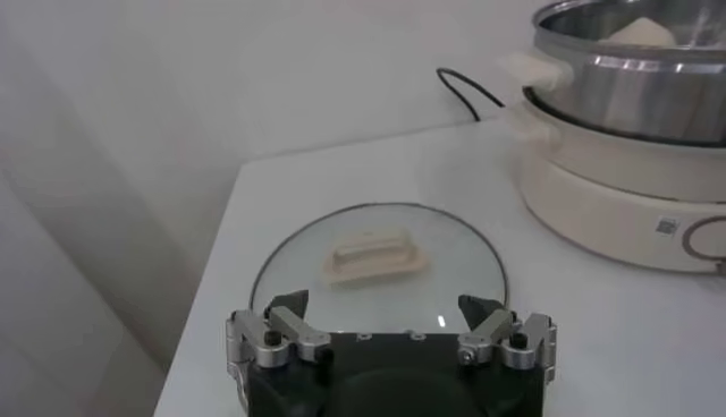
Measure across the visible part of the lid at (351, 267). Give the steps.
Actual size ≈ 28.4 cm
Edges: (262, 267), (503, 267)
Apparent size = 503 - 262 = 241 px
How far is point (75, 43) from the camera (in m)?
0.56
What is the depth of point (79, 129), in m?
0.63
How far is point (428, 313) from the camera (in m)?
0.38
